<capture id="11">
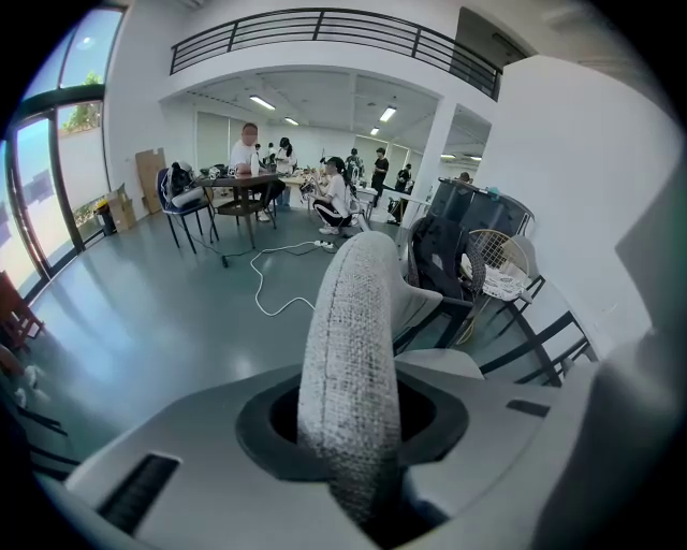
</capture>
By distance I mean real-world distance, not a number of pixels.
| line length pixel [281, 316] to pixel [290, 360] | 289 mm |
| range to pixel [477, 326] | 1169 mm |
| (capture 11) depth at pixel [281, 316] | 933 mm |
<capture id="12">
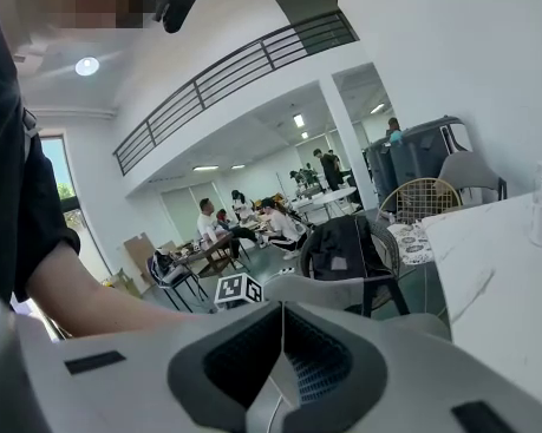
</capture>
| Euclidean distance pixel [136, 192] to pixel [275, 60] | 4745 mm |
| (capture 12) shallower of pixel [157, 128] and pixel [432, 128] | pixel [432, 128] |
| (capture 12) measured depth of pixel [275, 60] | 2559 mm |
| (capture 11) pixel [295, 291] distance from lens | 1122 mm |
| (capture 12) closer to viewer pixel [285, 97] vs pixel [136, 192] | pixel [285, 97] |
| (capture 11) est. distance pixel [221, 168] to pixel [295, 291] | 1303 mm |
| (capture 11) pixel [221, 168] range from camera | 1060 mm |
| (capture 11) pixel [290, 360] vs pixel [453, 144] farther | pixel [453, 144] |
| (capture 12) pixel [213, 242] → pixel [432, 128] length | 2570 mm |
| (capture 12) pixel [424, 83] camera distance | 1240 mm |
